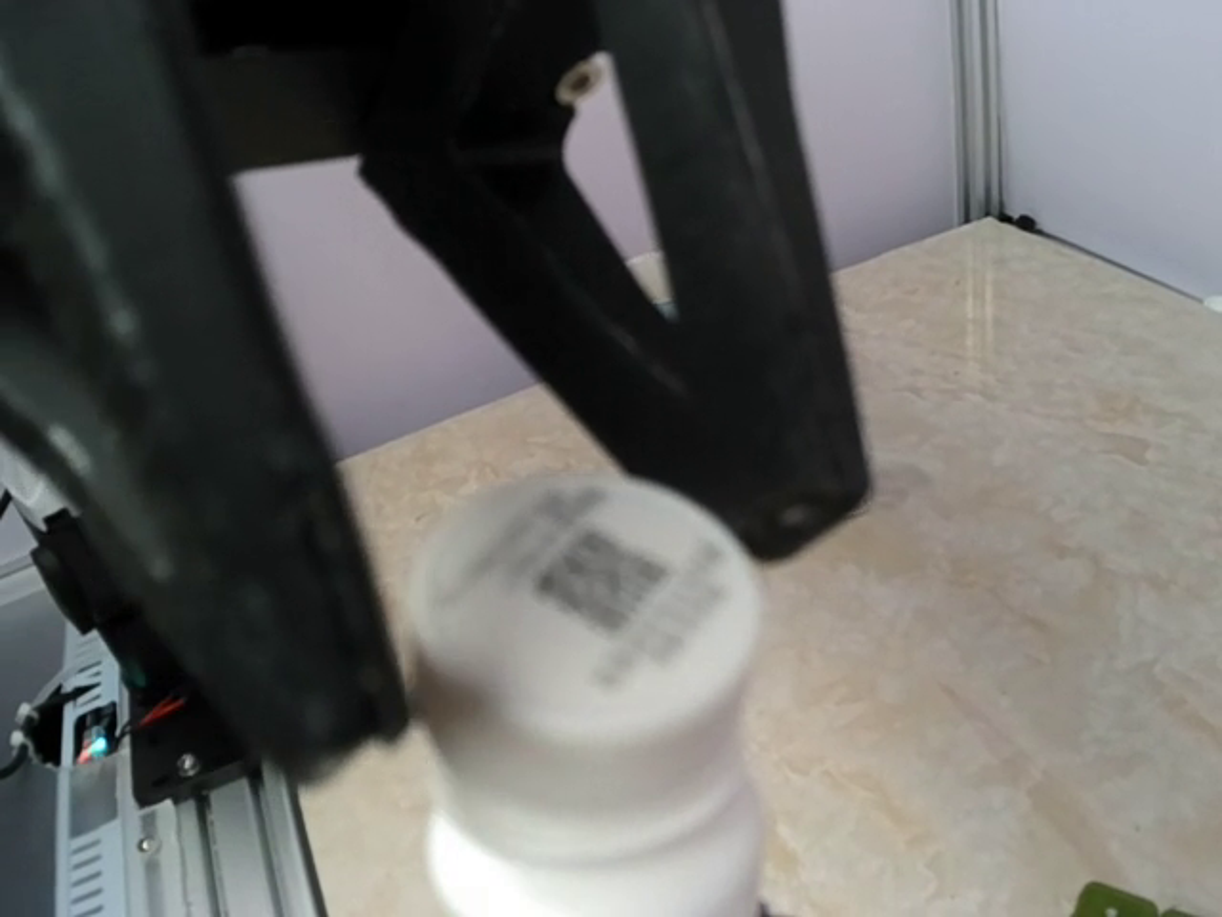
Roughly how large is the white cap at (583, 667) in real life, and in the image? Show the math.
Real size ≈ 2.3 cm
Opposite edges: (419, 680), (752, 654)
Size in the image = √((752 − 419)² + (680 − 654)²) = 334 px
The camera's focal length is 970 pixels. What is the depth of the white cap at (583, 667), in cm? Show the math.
Distance = focal length × real size / size in the image = 970 × 2.3 / 334 = 6.7 cm
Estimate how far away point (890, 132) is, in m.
0.85
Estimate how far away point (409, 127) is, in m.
0.11
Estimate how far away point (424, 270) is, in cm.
72.5
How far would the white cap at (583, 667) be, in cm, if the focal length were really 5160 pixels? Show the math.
Distance = focal length × real size / size in the image = 5160 × 2.3 / 334 = 35.5 cm
